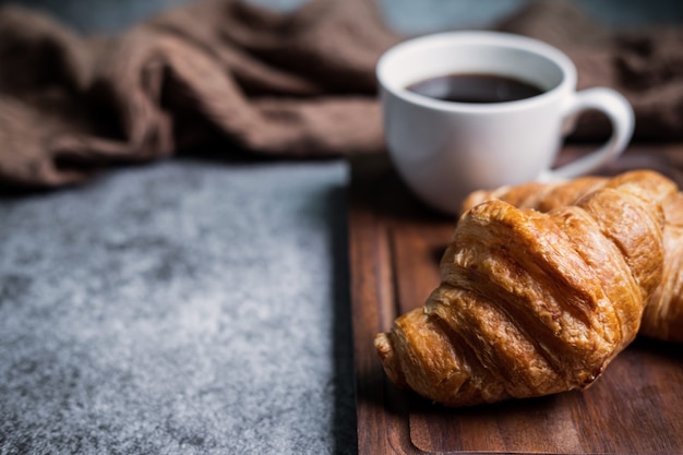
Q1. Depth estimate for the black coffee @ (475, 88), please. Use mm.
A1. Approximately 536 mm

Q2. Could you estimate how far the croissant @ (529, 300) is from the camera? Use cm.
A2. Approximately 40.1 cm

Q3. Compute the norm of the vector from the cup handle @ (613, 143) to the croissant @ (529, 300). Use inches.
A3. Approximately 5.8 in

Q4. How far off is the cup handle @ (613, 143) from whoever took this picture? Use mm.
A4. Approximately 521 mm

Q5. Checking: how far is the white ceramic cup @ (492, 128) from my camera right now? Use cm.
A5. Approximately 49.2 cm

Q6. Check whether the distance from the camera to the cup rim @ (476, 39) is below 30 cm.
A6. No

